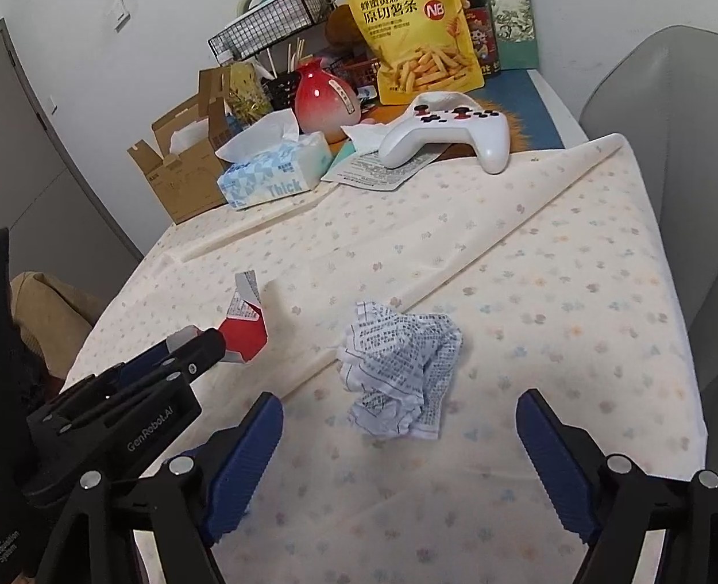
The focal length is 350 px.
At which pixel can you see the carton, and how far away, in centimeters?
[245,331], 23.2 centimeters

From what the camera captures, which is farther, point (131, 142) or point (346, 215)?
point (131, 142)

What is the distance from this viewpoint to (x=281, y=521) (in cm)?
17.7

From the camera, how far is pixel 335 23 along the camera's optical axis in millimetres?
596

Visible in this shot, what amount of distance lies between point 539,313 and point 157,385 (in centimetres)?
21.7

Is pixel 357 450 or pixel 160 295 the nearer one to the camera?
pixel 357 450

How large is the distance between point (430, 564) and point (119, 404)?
0.161 meters

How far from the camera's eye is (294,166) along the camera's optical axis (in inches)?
15.60

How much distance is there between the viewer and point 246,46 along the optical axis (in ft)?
2.004

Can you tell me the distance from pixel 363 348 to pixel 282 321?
108 millimetres

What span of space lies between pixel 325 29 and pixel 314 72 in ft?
0.864

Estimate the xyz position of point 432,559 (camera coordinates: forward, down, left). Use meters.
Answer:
(0.136, 0.134, -0.033)

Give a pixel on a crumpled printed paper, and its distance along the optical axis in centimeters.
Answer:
(400, 372), 16.5 centimeters

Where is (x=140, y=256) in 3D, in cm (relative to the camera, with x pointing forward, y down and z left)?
(165.2, -19.7, 119.7)

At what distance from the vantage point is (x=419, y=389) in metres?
0.179

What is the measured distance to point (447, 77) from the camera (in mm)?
509

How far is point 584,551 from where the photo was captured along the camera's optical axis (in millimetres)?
108

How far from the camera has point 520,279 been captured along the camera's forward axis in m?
0.232

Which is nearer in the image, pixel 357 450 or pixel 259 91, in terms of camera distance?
pixel 357 450
